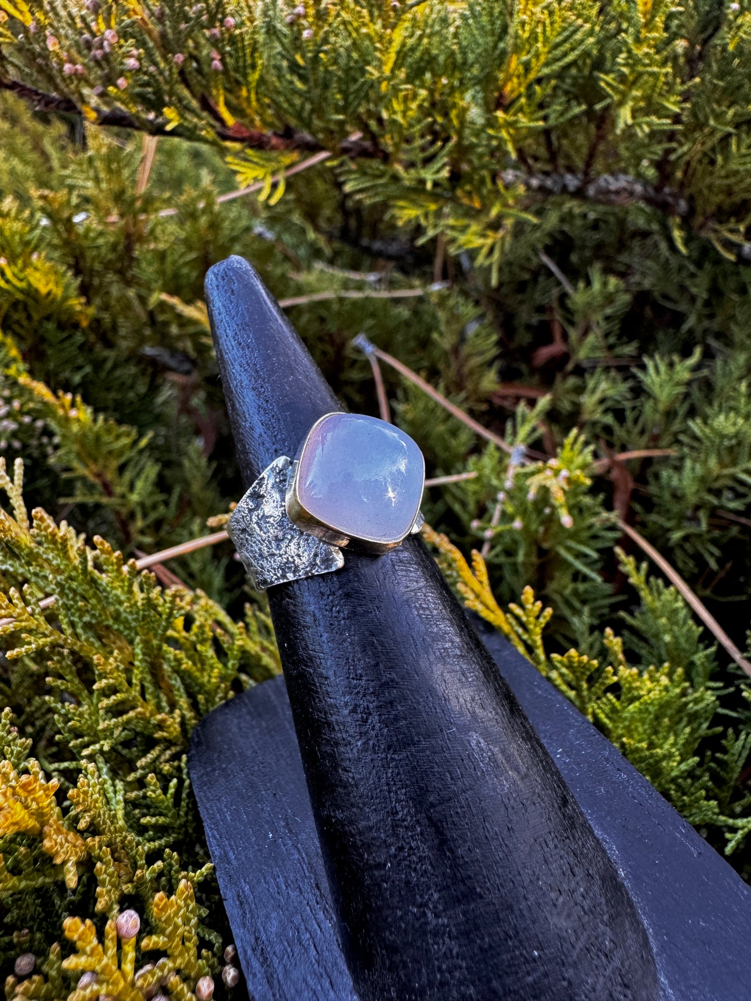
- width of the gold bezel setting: 1.4 cm
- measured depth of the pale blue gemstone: 8.2 cm
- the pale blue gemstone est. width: 1.2 cm
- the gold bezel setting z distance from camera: 8.4 cm
